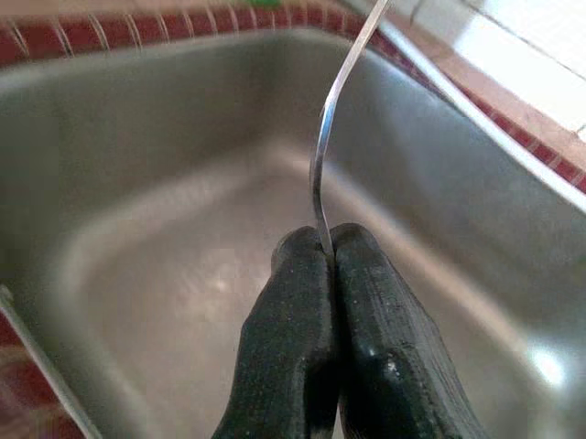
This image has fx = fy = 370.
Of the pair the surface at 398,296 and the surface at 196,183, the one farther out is the surface at 196,183.
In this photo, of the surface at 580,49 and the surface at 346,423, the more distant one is the surface at 580,49.
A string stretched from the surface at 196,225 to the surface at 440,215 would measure 0.220 metres.
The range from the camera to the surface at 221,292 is 0.293 metres.
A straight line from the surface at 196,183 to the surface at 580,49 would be 0.335 metres long.
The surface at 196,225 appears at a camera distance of 0.321 metres.
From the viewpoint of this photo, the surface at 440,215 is 0.333 metres away.
